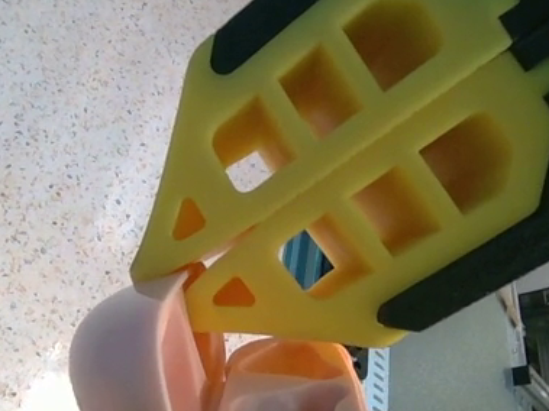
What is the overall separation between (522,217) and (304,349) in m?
0.036

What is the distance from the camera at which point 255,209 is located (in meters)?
0.079

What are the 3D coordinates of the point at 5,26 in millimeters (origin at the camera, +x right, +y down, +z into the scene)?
(-151, -100, 322)

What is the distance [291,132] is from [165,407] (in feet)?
0.127

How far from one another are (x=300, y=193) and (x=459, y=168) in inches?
0.89

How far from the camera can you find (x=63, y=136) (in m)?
0.329

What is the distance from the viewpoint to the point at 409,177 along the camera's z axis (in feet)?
0.244

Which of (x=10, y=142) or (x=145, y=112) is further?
(x=145, y=112)

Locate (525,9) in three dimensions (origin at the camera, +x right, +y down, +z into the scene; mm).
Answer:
(31, -24, 70)

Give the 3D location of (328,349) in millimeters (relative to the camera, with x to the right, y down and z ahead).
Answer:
(8, 22, 84)

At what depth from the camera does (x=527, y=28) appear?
7.0cm

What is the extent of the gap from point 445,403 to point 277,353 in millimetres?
606

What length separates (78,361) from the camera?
68 mm

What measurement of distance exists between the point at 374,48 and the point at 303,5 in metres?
0.013

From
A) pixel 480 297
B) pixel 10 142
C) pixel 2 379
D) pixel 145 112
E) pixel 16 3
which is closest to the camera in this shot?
pixel 480 297

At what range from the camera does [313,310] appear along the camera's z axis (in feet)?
0.260

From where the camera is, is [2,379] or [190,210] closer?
[190,210]

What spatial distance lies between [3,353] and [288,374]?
0.226 meters

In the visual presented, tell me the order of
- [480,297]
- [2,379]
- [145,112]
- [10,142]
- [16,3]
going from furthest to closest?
[145,112]
[16,3]
[10,142]
[2,379]
[480,297]

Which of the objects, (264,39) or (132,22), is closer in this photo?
(264,39)

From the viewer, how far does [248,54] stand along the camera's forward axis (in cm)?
7.8

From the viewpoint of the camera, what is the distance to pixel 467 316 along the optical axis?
2.503 feet

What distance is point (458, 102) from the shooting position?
0.072 meters
